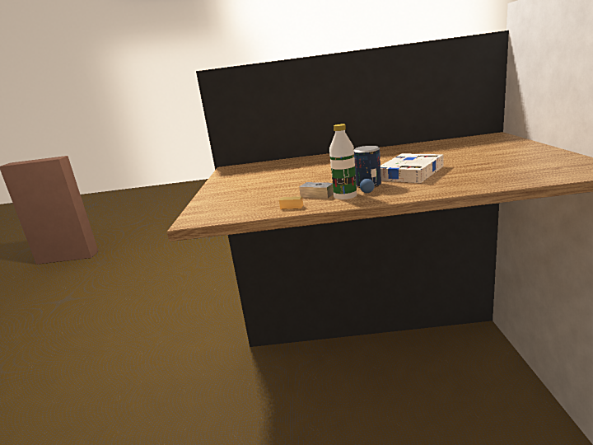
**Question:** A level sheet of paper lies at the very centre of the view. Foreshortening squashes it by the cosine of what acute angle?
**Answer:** 70 deg

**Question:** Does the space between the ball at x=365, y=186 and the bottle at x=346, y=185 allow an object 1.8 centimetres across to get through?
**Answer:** nope

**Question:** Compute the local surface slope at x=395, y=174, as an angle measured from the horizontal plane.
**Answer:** 90 deg

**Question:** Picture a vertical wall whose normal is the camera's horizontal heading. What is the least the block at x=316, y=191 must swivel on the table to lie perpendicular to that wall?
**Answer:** 58 deg

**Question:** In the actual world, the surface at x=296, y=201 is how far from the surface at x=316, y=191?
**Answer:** 9.4 centimetres

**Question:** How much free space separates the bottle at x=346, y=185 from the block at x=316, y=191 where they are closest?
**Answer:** 0.7 centimetres

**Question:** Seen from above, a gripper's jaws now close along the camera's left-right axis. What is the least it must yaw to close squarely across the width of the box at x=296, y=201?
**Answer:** 74 deg

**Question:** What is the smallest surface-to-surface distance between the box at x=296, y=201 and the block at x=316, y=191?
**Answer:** 6.8 centimetres

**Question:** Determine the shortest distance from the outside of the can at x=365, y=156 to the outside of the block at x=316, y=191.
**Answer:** 7.5 centimetres

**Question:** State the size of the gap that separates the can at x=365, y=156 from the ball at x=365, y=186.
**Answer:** 1.9 centimetres

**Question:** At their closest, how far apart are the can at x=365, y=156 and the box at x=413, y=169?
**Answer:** 1.3 centimetres

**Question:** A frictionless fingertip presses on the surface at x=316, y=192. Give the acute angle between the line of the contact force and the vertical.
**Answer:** 90 deg

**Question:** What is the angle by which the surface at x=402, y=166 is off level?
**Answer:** 2 deg

